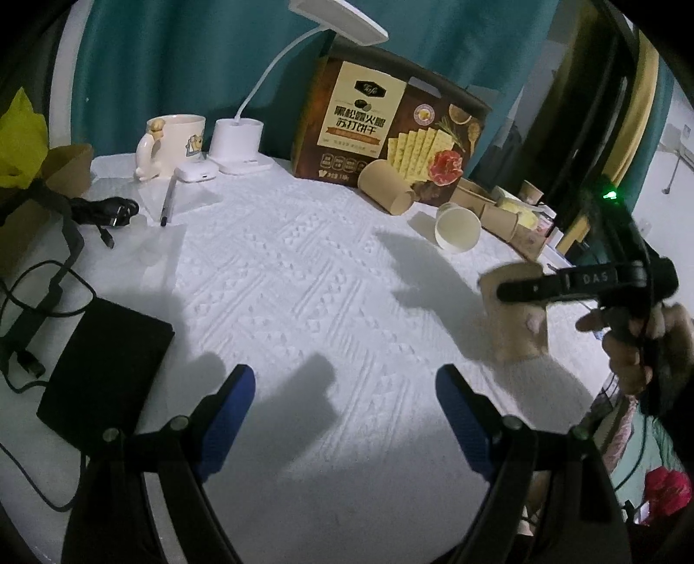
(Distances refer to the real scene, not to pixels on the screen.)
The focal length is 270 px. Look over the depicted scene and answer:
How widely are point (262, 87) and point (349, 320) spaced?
1.487ft

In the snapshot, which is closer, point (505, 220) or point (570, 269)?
point (570, 269)

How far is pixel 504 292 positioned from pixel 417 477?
0.159 metres

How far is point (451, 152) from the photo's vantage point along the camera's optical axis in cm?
42.7

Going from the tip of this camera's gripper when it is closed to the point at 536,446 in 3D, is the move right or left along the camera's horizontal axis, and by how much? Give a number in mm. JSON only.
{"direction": "right", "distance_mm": 55}

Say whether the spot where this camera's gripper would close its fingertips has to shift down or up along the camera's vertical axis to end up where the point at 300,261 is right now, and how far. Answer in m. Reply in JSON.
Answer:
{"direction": "up", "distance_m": 0.067}

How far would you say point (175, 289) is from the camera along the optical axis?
18.1 cm

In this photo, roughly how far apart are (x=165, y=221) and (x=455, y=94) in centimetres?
48.5

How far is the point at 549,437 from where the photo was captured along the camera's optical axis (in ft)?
0.184

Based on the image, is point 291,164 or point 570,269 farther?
point 291,164

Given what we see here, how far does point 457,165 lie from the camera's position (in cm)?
45.1

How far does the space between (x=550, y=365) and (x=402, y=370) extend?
0.239 meters

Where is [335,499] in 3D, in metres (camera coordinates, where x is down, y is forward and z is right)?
(0.115, 0.118, -0.005)

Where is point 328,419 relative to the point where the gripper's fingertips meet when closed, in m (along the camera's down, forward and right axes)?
(0.042, 0.024, -0.010)

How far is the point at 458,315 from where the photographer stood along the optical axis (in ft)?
0.898

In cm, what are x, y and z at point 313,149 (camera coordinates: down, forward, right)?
(-23.3, 37.7, -4.9)

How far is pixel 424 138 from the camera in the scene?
397mm

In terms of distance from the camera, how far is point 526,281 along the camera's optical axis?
0.575 ft

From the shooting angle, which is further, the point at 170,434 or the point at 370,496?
the point at 370,496

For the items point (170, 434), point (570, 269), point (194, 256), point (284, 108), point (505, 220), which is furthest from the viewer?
point (505, 220)

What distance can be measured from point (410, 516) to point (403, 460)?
0.131 ft

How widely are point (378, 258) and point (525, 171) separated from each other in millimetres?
1282

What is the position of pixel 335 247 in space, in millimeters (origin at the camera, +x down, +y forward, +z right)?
(-53, 288, -9)

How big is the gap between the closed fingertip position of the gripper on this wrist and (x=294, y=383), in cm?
5.2

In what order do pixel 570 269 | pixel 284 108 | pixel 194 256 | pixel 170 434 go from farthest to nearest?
pixel 284 108 → pixel 194 256 → pixel 570 269 → pixel 170 434

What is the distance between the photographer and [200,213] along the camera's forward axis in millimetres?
258

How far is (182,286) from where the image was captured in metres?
0.185
